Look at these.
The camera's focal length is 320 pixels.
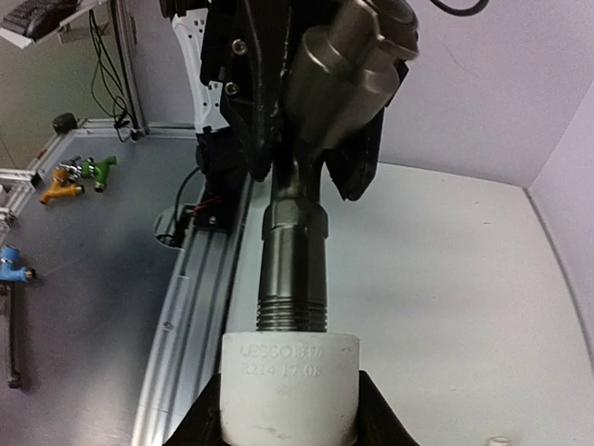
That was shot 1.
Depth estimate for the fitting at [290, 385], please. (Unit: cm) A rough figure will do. 6 cm
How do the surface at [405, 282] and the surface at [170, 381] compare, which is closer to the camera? the surface at [170, 381]
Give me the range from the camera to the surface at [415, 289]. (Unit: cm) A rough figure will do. 50 cm
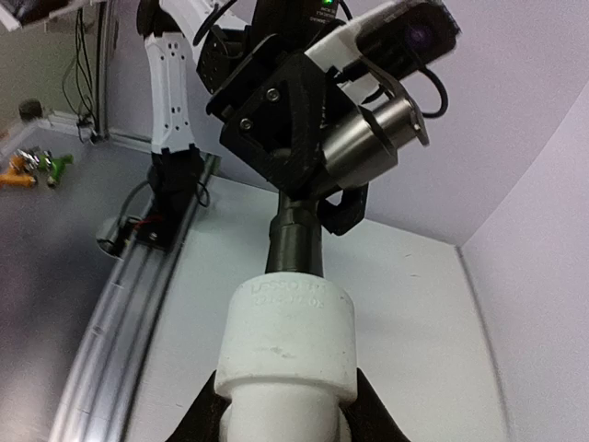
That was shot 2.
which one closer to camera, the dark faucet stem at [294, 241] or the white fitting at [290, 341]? the white fitting
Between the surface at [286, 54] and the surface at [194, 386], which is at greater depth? the surface at [194, 386]
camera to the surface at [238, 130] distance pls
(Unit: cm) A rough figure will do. 16 cm
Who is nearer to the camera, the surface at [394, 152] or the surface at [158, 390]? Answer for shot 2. the surface at [394, 152]
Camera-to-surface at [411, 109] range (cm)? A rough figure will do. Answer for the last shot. 11 cm
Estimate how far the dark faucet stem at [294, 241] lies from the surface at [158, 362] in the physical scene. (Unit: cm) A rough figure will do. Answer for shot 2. 41 cm
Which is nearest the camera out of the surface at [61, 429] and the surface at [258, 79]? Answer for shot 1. the surface at [258, 79]
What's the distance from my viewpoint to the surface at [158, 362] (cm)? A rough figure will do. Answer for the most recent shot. 40 cm
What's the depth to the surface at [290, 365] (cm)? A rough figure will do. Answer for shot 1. 7 cm
